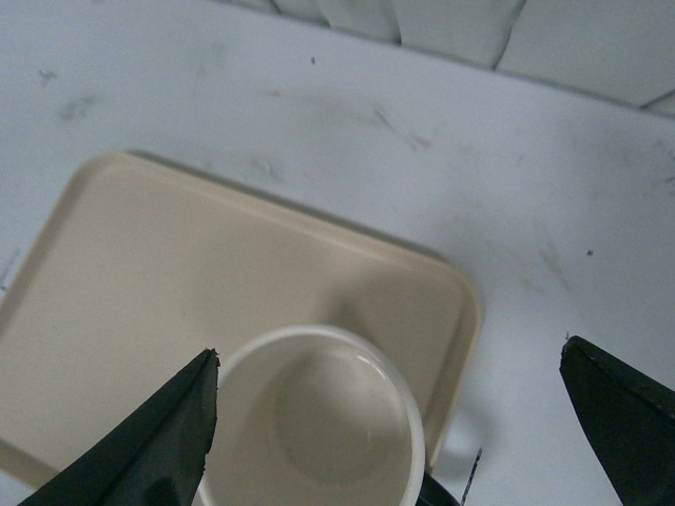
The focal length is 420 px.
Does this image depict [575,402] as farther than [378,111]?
No

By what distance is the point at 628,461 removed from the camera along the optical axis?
77 mm

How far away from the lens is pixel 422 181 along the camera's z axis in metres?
0.285

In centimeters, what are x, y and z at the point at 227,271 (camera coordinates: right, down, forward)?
(-7.6, 0.9, 28.6)

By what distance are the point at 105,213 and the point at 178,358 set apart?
0.127 meters

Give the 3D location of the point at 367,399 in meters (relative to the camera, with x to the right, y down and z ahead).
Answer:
(0.018, 0.085, 0.253)

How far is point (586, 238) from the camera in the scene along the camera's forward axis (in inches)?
10.26

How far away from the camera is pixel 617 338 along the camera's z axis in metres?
0.244

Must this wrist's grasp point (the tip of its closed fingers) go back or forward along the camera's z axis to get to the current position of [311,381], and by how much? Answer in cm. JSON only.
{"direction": "forward", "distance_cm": 15.7}

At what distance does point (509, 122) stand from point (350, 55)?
129mm

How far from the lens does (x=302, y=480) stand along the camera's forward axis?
24.3cm

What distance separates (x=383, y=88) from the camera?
1.008 ft

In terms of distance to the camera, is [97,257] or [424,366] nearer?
[424,366]

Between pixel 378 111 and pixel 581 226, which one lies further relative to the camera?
pixel 378 111

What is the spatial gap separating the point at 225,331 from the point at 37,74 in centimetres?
29.4

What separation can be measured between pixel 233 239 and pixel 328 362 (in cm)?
10.6

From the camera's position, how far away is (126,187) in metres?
0.315

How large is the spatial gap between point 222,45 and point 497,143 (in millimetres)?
230

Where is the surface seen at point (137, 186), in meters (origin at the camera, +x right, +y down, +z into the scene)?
(-0.151, -0.054, 0.314)

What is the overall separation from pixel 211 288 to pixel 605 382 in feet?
0.810

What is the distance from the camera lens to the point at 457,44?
28.1cm

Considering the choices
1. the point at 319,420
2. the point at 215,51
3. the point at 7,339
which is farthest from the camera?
the point at 215,51

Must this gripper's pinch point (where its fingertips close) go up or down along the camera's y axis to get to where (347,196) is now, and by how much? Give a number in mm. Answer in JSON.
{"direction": "up", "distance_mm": 65}

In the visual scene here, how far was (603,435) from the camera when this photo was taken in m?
0.083

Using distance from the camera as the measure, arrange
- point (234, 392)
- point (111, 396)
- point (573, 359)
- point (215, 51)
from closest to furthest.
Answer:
point (573, 359) → point (234, 392) → point (111, 396) → point (215, 51)

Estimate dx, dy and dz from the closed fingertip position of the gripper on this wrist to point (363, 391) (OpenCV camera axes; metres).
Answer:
(0.007, 0.058, 0.154)

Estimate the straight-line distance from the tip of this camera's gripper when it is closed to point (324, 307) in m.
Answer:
0.171
